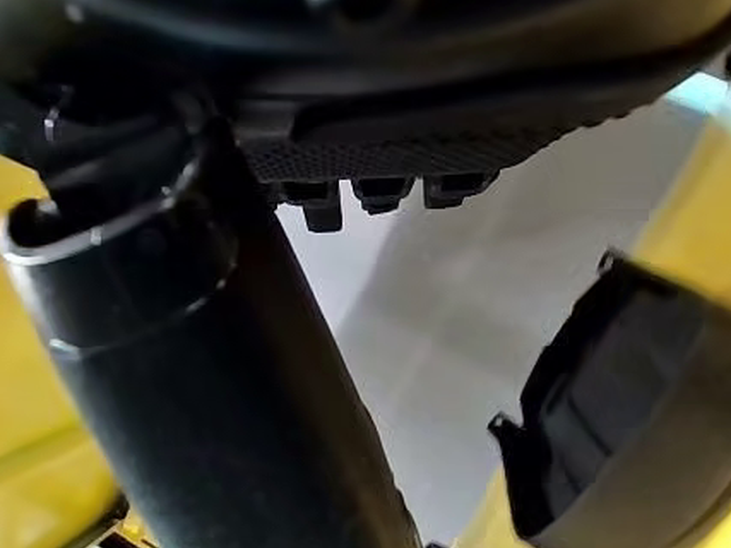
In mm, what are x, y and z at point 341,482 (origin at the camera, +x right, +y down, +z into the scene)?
(-3, 27, 65)

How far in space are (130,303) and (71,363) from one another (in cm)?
1.1

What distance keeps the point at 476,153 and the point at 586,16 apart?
2.5 centimetres

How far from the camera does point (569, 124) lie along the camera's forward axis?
0.069m

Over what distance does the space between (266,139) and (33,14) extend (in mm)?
27

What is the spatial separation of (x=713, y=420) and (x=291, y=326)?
199mm

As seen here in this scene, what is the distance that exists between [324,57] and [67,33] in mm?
25

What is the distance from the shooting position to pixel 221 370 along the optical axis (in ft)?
0.177

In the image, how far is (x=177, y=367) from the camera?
0.053 meters

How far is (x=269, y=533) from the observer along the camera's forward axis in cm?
6.2

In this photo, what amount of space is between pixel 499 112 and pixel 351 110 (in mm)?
17

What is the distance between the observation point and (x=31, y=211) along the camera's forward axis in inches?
2.18

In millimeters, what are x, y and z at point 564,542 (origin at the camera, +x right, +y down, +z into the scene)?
(83, 112, 219)

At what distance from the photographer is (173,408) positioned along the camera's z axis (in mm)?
54

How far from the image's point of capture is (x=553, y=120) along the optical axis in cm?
6.7

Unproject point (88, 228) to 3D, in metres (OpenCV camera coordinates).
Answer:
(-0.030, -0.005, 0.054)

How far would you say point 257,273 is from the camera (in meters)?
0.056

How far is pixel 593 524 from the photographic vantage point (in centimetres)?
21.3

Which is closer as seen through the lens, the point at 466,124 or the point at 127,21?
the point at 127,21
